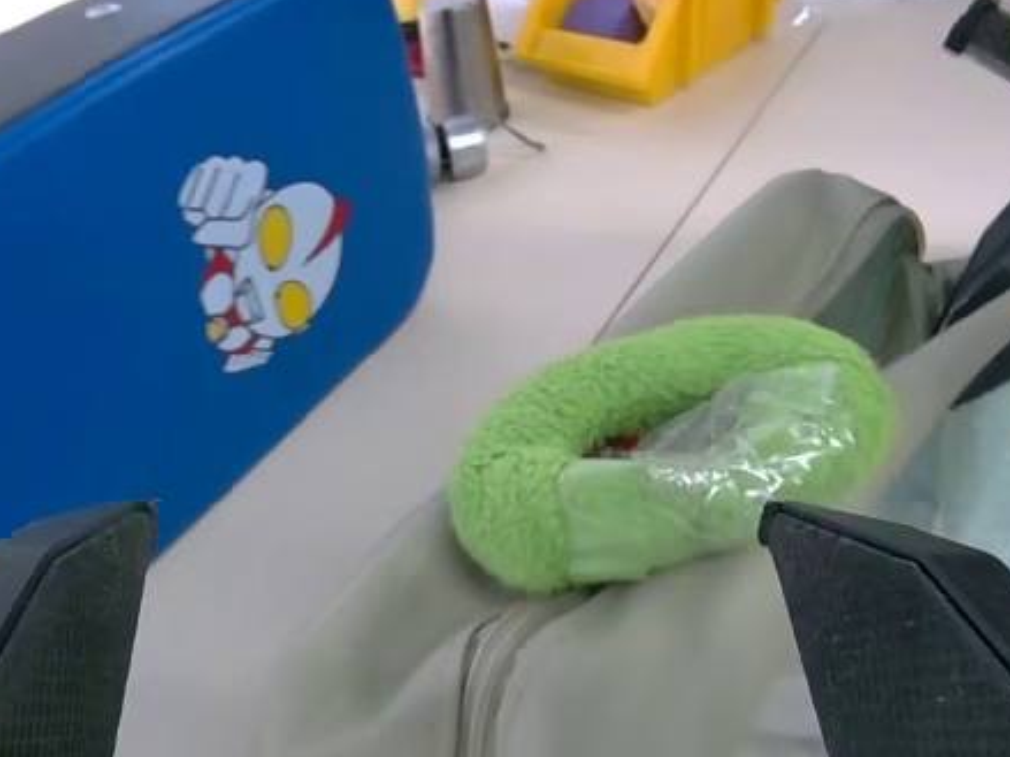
Compute the depth of the green plush keychain in camera coordinates. Measure in cm. Reply in plain English. -> It's roughly 15.6 centimeters from the lens.
Looking at this picture, how long is the green plush keychain (cm)? Reply in plain English. -> around 8.1 centimeters
